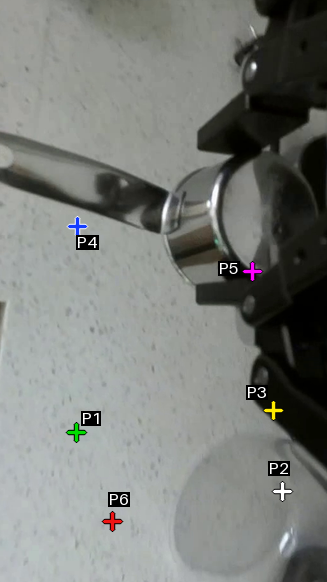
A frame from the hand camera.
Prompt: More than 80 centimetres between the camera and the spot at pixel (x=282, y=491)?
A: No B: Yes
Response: A

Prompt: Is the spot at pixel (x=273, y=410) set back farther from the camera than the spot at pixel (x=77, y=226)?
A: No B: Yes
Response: A

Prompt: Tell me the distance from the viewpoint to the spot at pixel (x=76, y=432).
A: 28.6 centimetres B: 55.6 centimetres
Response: A

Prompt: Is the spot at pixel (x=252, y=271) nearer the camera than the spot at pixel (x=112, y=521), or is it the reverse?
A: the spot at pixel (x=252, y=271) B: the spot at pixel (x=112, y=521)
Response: A

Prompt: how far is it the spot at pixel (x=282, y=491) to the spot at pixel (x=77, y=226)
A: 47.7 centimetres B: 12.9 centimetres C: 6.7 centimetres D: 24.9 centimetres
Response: D

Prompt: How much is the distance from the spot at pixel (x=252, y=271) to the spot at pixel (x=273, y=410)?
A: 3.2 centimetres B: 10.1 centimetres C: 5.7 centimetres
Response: C

